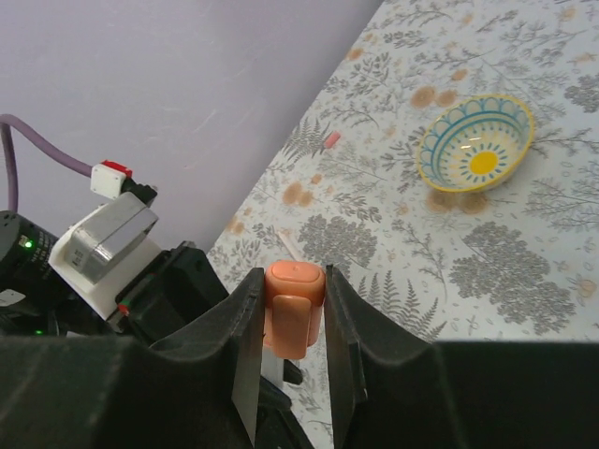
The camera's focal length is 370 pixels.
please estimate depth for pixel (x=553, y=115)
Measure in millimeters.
About 406 mm from the camera.
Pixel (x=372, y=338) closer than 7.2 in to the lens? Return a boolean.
True
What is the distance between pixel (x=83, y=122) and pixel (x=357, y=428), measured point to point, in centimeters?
They're about 66.7 cm apart.
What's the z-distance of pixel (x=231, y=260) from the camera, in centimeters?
It's roughly 70.2 cm from the lens.
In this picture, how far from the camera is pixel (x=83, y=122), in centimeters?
Roughly 58.9 cm from the viewpoint.
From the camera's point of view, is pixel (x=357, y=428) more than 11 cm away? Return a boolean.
False
